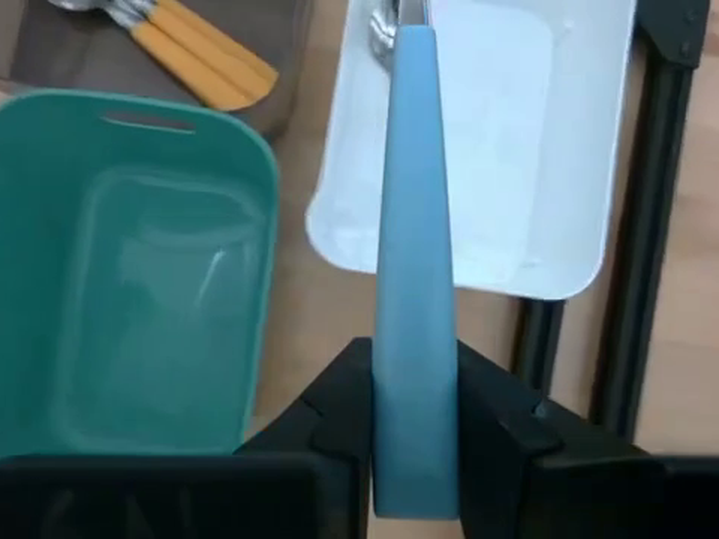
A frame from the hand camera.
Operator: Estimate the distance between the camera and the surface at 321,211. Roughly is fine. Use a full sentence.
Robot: The surface at 321,211 is at a depth of 238 mm.
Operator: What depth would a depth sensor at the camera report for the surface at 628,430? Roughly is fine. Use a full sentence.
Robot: The surface at 628,430 sits 286 mm from the camera.
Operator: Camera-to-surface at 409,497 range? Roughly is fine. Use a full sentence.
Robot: The distance from the camera to the surface at 409,497 is 77 mm.
